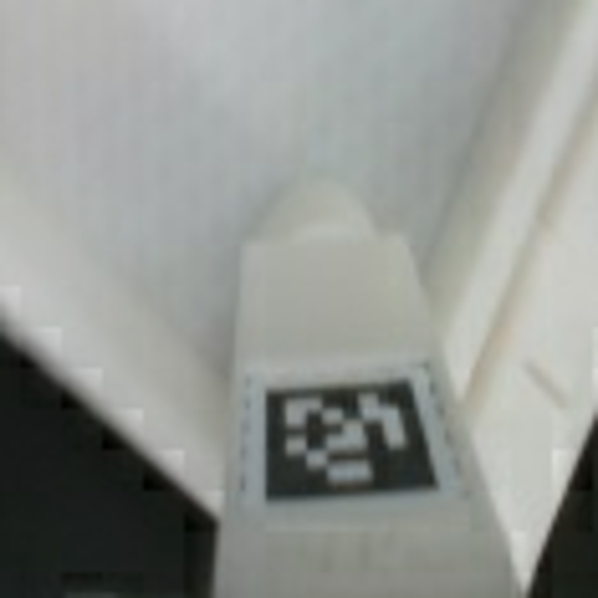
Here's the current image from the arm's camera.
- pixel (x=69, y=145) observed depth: 17 centimetres
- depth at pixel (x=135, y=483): 19 centimetres
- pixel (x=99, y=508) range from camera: 19 centimetres
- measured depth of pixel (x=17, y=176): 17 centimetres
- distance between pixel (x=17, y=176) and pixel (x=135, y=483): 5 centimetres
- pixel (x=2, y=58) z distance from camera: 17 centimetres
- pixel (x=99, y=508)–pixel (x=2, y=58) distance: 6 centimetres
